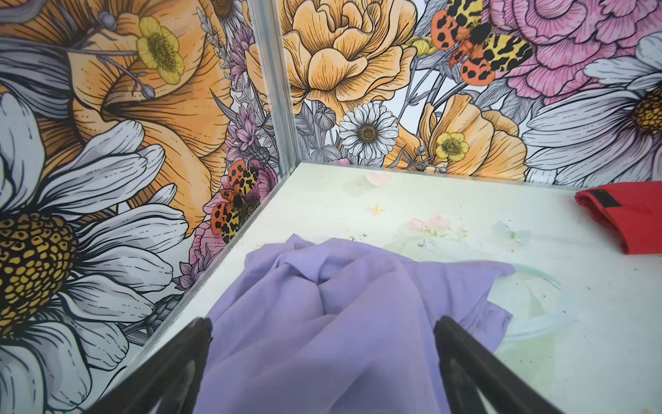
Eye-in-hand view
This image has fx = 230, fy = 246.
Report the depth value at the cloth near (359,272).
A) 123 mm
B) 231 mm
B)
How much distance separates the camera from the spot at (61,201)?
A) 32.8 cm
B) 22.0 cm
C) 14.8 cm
B)
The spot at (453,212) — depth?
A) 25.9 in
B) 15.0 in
B)
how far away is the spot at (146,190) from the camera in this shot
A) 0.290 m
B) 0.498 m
A)
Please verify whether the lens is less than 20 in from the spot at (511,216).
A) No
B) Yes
B)
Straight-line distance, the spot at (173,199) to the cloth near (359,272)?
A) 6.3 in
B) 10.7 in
B)
